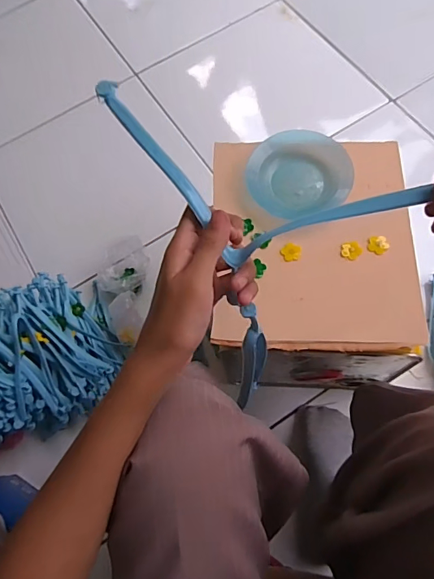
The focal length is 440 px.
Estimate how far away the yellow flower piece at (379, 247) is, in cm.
52.6
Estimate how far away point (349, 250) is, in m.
0.526
